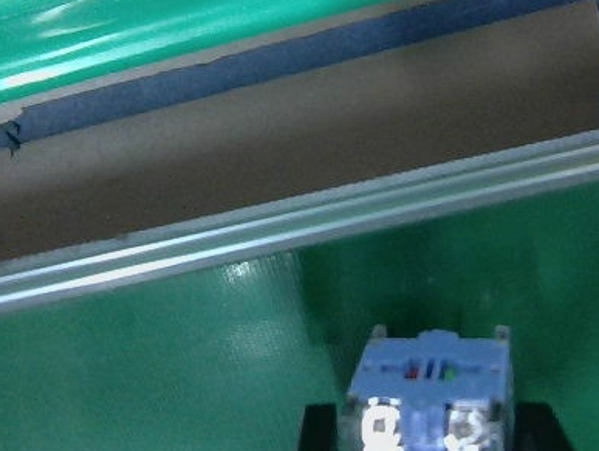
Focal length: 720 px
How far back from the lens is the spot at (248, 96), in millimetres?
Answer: 212mm.
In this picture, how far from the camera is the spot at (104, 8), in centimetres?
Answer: 19.6cm.
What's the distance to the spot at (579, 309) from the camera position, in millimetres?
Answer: 154mm.
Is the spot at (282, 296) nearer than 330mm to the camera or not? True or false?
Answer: True.
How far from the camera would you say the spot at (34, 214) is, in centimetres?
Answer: 22.7cm.
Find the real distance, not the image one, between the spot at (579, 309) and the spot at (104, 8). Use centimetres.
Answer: 14.3cm.
